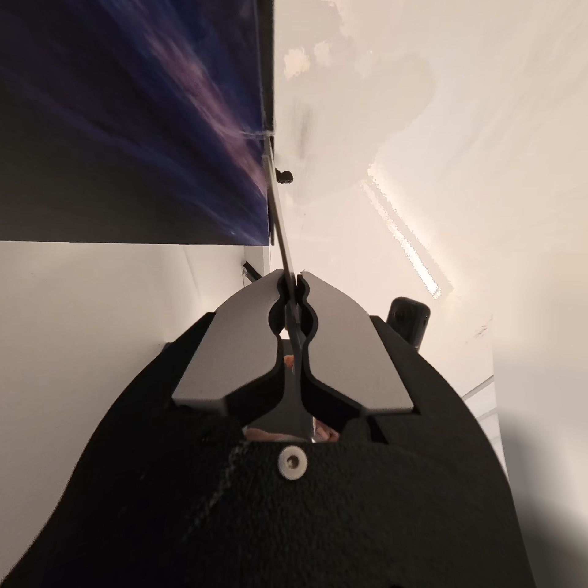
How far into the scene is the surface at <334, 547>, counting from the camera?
about 3.9 centimetres
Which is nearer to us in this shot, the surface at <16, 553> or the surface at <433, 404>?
the surface at <433, 404>
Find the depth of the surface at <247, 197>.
about 11.1 centimetres
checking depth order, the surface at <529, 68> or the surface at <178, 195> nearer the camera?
the surface at <178, 195>
